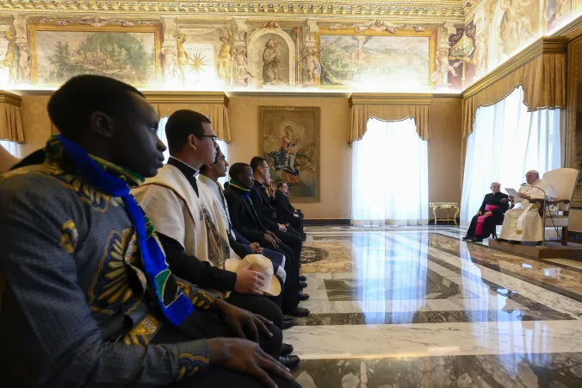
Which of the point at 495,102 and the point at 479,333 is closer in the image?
the point at 479,333

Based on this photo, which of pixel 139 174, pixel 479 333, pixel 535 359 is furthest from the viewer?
pixel 479 333

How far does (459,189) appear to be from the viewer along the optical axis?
361 inches

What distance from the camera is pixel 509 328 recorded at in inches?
81.3

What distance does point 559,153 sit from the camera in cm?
561

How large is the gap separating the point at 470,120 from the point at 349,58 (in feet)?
12.5

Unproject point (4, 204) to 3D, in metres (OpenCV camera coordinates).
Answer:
(-0.54, 0.02, 0.57)

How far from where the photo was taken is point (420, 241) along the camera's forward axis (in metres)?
5.88

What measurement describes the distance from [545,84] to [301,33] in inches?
240

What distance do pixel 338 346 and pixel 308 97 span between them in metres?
8.10

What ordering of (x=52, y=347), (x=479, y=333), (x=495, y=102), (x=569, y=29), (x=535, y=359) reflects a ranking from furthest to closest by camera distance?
1. (x=495, y=102)
2. (x=569, y=29)
3. (x=479, y=333)
4. (x=535, y=359)
5. (x=52, y=347)

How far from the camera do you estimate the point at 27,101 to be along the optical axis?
8.62 meters

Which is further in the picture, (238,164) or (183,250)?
(238,164)

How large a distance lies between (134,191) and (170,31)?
9299 mm

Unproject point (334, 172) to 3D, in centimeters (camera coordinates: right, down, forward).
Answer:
(131, -66, 916)

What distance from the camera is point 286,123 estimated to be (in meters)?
8.95

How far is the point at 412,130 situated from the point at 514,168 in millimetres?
2936

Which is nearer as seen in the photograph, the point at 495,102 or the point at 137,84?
the point at 495,102

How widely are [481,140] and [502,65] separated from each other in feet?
6.05

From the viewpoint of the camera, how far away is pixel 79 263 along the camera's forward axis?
26.8 inches

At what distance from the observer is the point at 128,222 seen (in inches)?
33.7

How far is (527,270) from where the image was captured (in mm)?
3672

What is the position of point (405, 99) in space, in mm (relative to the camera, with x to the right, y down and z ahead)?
(3287, -2716, 8750)
